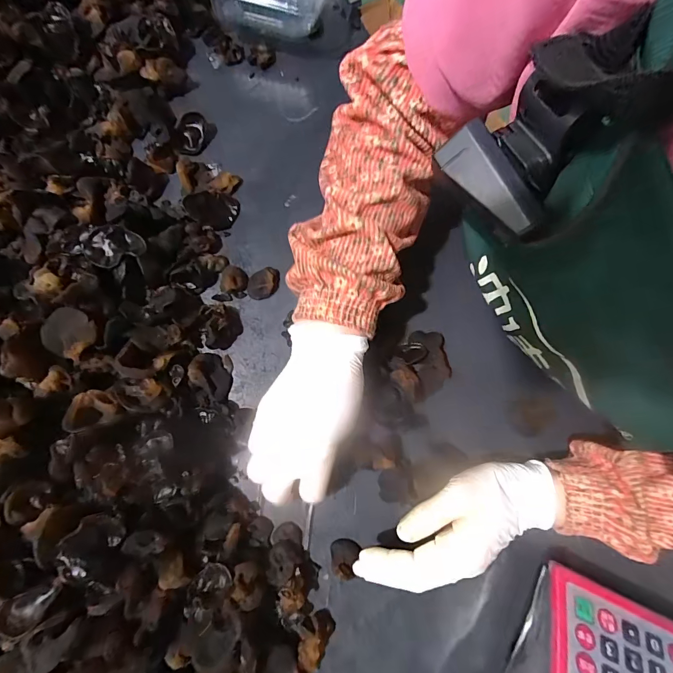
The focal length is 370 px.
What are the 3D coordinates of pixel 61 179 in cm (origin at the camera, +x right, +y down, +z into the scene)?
(-26.1, -14.9, 35.2)

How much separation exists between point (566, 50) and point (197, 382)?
331 millimetres

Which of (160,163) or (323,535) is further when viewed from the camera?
(160,163)

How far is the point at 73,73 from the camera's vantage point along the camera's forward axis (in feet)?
1.324

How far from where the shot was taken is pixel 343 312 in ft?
0.900

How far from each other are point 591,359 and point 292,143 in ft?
1.180

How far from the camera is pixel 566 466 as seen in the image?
290 millimetres

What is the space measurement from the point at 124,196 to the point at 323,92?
0.244 metres

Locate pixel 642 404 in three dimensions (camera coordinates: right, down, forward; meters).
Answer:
(0.174, 0.039, 0.211)

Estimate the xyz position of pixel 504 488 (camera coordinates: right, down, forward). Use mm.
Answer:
(128, 116, 282)

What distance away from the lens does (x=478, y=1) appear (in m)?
0.195

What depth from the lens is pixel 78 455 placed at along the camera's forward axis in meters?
0.263

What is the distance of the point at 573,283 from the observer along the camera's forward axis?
20.0 centimetres

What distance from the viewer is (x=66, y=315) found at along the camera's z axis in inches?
11.69

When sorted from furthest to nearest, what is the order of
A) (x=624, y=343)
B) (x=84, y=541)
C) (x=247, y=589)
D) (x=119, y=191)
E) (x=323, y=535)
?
(x=119, y=191) > (x=323, y=535) > (x=247, y=589) > (x=84, y=541) > (x=624, y=343)

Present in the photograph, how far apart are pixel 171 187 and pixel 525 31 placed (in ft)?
1.137

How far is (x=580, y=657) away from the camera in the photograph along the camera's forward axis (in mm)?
258

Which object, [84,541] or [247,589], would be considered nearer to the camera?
[84,541]

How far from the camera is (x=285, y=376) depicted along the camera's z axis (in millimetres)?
305

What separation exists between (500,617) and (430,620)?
5.9 centimetres

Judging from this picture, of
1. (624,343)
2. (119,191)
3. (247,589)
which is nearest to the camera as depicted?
(624,343)

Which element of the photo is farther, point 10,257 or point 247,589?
point 10,257

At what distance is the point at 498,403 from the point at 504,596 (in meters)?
0.165
